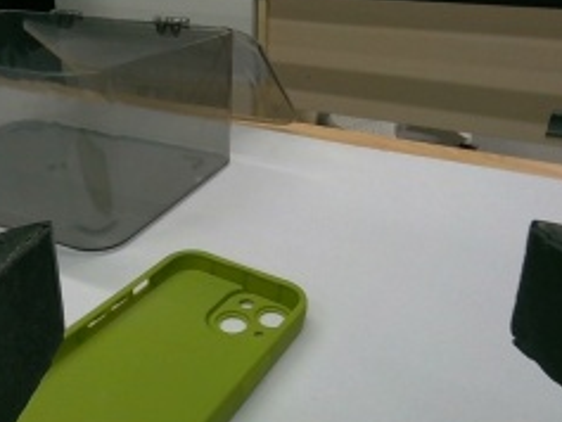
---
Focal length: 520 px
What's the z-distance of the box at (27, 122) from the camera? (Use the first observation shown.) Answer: roughly 24.8 cm
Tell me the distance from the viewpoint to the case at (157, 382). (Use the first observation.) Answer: roughly 19.5 cm
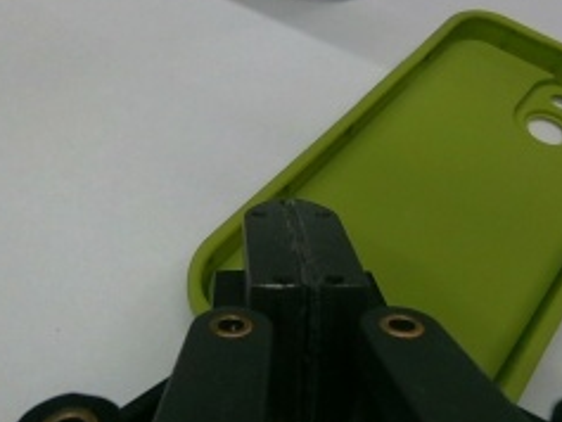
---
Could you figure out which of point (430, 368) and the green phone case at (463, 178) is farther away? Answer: the green phone case at (463, 178)
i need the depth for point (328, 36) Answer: roughly 19.4 cm
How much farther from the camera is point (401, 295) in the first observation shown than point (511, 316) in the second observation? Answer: 12.0 cm
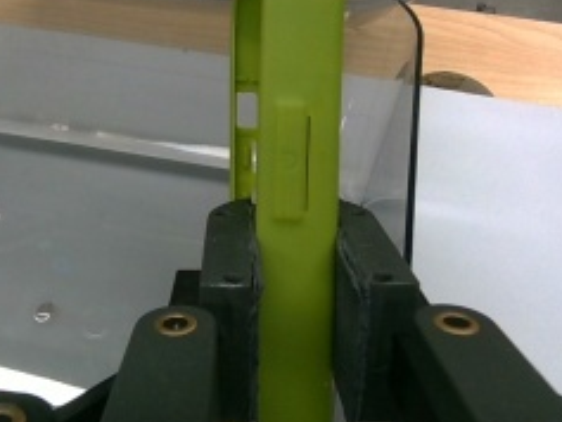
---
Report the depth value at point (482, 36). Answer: roughly 32.4 cm
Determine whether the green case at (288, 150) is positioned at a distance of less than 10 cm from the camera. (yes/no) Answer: yes
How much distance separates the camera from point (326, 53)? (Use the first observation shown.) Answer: roughly 144.6 cm
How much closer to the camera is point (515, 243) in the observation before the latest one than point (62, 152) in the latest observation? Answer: 9.0 cm
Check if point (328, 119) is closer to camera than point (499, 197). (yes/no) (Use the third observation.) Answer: yes
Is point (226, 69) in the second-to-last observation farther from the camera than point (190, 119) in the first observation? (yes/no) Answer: no
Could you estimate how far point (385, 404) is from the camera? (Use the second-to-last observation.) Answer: roughly 6.3 cm
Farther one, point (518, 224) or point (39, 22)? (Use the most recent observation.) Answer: point (39, 22)
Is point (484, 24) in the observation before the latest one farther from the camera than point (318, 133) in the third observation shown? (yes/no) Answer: yes
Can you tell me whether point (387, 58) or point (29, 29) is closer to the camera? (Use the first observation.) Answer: point (29, 29)
